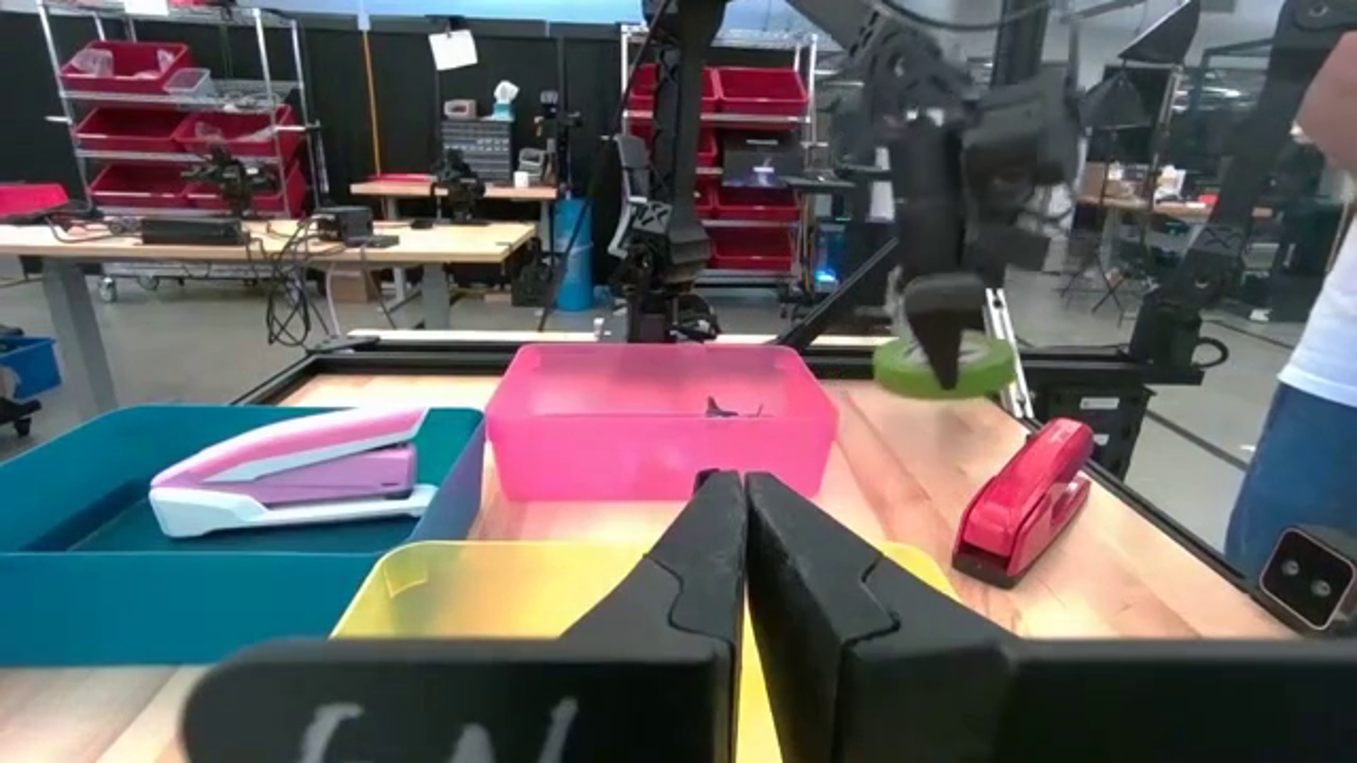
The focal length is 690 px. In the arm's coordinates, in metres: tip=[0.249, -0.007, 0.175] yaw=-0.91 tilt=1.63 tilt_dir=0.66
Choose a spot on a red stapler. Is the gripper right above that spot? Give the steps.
Red stapler: pixel (1025, 507)
Going straight down, the gripper lands: below the image
Offset right in the image ≈ 0.201 m
Offset up in the image ≈ 0.276 m
Image right, in the arm's axes = (cos(yaw), sin(yaw)) = (cos(-0.91), sin(-0.91)) = (0.614, -0.790)
Image up, in the arm's axes = (-sin(yaw), cos(yaw)) = (0.790, 0.614)
Move = offset right · image right + offset up · image up = 0.201 · (0.614, -0.790) + 0.276 · (0.790, 0.614) = (0.341, 0.011) m
Goal = tip + move = (0.249, -0.007) + (0.341, 0.011) = (0.590, 0.004) m
Length of the move = √(0.341² + 0.011²) = 0.341 m
Lined up (within 0.02 m)? 0.341 ≥ 0.02, so no
